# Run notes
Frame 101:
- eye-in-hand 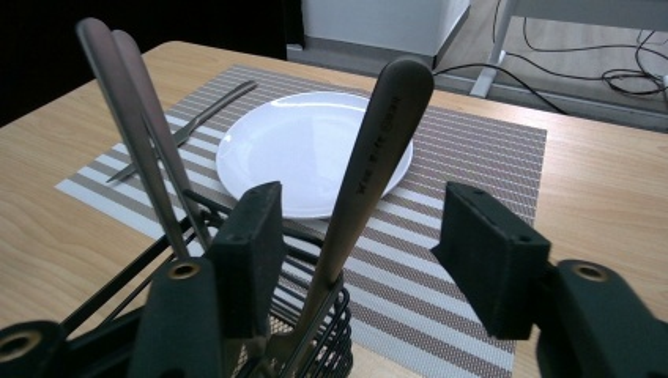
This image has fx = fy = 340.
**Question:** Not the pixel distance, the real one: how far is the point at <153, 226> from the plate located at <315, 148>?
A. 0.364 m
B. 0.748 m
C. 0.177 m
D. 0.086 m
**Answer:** C

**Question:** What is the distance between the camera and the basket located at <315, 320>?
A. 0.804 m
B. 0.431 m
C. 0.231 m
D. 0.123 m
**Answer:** D

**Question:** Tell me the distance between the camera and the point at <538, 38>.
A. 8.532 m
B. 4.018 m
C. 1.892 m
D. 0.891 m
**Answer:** C

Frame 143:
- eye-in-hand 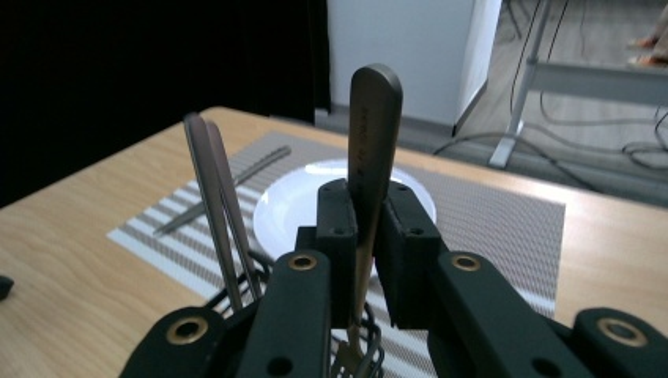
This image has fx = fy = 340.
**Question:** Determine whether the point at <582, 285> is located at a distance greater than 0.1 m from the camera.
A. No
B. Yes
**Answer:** B

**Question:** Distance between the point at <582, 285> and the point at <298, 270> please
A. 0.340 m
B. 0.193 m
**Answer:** A

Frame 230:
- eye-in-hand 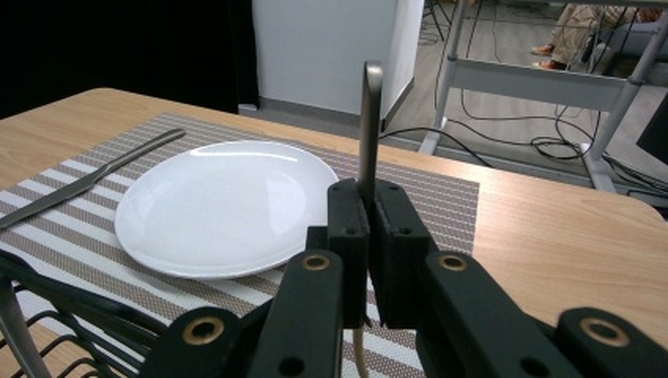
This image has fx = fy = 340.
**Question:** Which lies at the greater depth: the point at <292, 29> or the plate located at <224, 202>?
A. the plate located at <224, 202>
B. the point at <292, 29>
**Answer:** B

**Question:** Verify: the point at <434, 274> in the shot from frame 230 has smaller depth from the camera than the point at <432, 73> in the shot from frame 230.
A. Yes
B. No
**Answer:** A

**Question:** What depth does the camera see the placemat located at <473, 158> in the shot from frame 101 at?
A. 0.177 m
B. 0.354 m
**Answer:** B

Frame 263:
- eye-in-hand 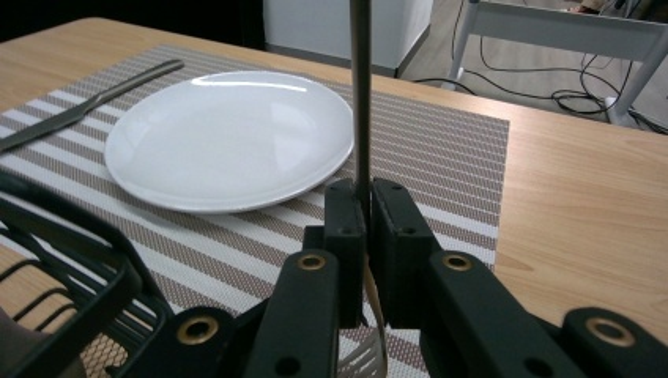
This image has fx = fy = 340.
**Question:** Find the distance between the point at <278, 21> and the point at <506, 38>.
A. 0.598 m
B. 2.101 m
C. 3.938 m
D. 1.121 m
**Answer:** D

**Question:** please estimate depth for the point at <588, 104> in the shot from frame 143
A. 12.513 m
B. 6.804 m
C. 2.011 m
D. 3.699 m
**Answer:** C

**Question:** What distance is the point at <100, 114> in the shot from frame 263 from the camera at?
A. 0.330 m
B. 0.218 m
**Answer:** A

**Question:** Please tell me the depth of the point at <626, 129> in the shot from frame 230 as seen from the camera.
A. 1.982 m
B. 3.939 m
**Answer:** A

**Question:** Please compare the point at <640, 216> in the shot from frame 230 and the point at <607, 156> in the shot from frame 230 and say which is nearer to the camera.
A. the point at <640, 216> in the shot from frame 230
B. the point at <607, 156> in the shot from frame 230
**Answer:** A

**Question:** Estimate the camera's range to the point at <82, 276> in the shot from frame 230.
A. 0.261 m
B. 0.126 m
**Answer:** A

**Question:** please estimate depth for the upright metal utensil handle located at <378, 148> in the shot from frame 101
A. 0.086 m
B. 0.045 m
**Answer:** A

